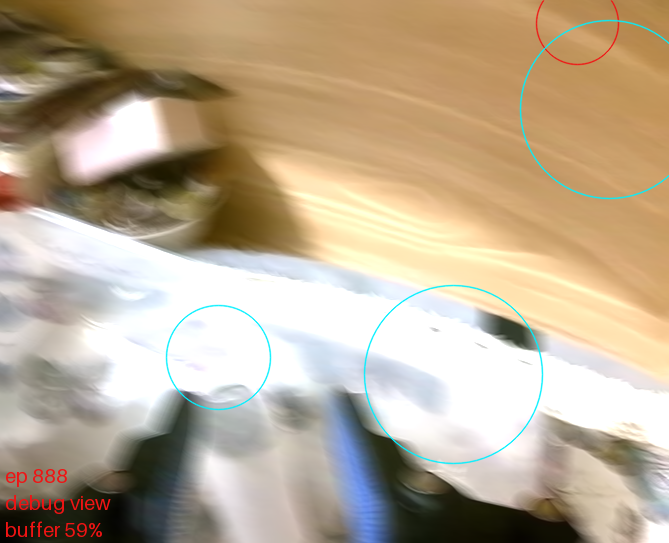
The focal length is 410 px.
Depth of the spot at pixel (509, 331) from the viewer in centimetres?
25.5 centimetres from the camera.
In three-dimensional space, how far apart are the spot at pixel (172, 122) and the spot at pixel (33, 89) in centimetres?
About 8.4 centimetres.
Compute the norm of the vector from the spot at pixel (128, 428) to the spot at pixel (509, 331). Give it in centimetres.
I get 23.3 centimetres.
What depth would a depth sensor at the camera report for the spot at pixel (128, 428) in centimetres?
Around 16.6 centimetres.
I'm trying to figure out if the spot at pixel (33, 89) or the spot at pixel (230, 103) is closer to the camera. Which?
Closer: the spot at pixel (33, 89)
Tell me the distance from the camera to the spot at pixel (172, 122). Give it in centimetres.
The spot at pixel (172, 122) sits about 21.2 centimetres away.
